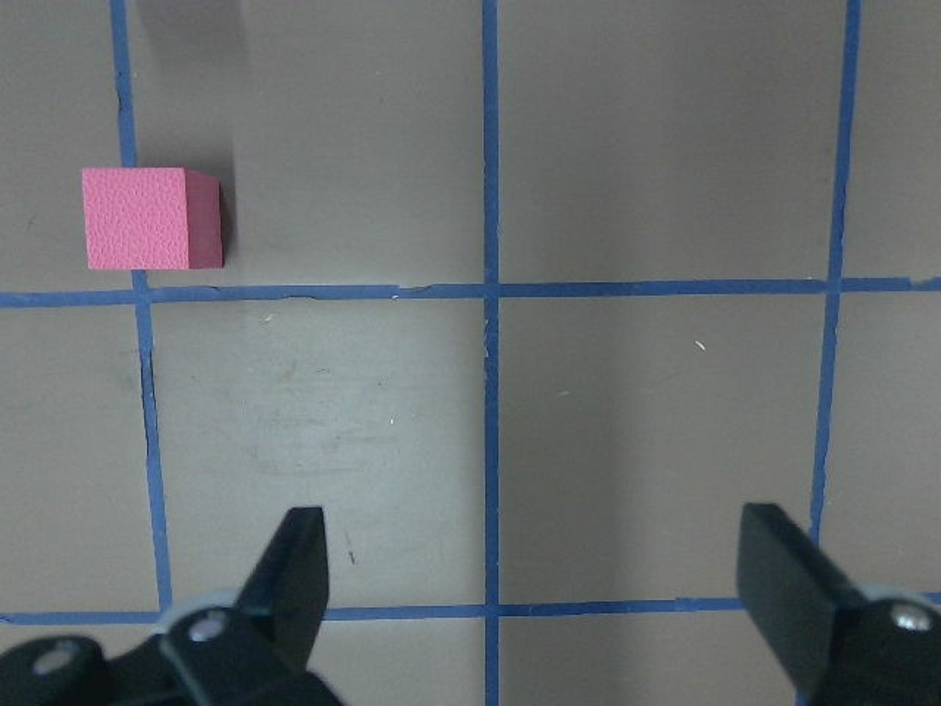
hmm, the pinkish-red block... left of my hand or right? Answer in a sentence.
=> With respect to the fingers, the pinkish-red block is located on the left.
Along the tool's pointing axis, how far past the tip is the pinkish-red block? A rough figure will do. Answer in a sentence.
=> Along the gripper's pointing direction, the pinkish-red block lies ahead of the fingertips by 26 cm.
In camera terms, does the TCP go up or down to point at the pinkish-red block? Answer in a sentence.
=> In my own camera frame, to point at the pinkish-red block I have to go up.
